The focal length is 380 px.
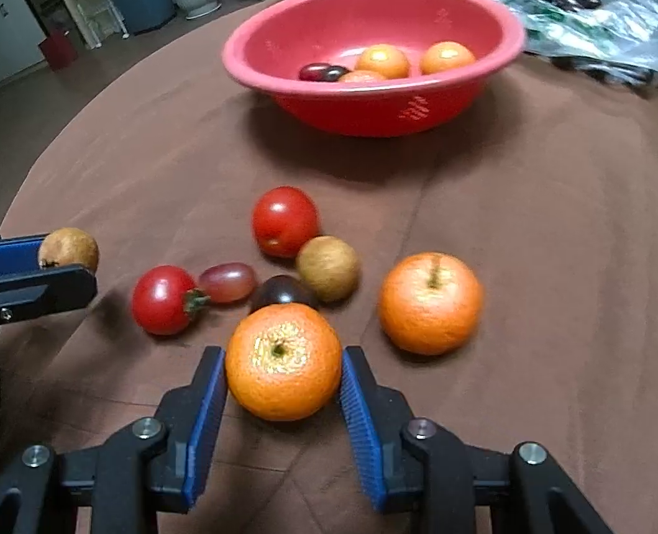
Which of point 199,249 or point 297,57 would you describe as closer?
point 199,249

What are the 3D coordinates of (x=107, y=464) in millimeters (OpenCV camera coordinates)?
(-41, 38, 57)

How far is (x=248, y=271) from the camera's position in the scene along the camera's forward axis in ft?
0.543

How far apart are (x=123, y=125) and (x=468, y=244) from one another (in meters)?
0.317

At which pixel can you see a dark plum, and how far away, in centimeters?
(280, 292), 13.9 centimeters

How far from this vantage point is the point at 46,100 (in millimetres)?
1760

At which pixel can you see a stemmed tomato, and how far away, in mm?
[163,298], 151 mm

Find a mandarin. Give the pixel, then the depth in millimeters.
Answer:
(283,363), 104 millimeters

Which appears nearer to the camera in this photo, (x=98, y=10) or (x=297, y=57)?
(x=297, y=57)

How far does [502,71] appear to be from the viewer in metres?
0.245

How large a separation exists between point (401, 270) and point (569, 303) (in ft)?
0.261

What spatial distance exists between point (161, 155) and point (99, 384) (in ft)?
0.576

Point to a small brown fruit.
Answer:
(327, 267)

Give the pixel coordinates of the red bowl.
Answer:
[373, 103]

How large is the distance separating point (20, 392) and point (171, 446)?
172 mm

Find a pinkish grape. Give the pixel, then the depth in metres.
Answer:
[227, 282], 0.162 metres

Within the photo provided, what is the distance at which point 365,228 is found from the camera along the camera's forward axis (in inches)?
7.16

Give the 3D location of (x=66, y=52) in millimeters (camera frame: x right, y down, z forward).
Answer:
(-1953, -1664, 2058)

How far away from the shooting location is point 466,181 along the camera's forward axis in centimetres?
18.8

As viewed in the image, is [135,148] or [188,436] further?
[135,148]

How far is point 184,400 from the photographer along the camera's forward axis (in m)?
0.081

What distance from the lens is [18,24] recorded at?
77.15 inches

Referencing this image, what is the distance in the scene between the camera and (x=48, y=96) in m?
1.789
